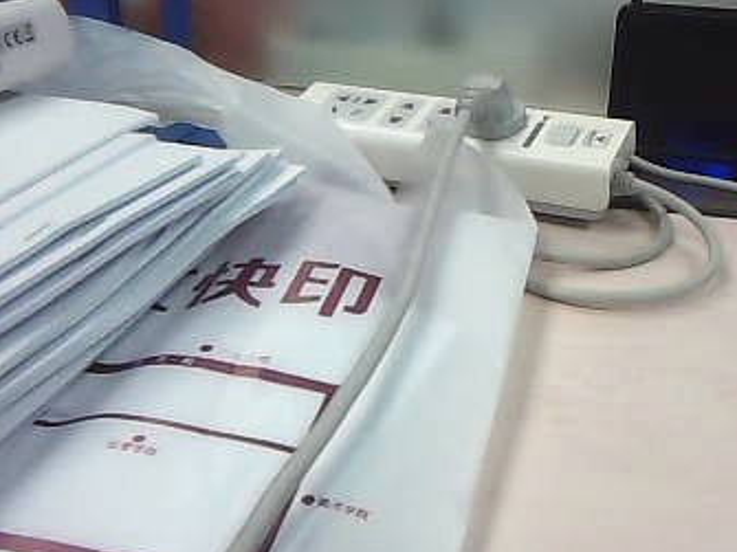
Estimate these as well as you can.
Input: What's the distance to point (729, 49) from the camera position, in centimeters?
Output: 58.8
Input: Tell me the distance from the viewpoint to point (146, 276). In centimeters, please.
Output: 37.5
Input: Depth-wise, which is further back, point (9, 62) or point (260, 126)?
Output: point (260, 126)
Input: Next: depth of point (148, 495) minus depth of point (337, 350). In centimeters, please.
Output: -5.7
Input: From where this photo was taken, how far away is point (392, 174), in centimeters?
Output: 54.4
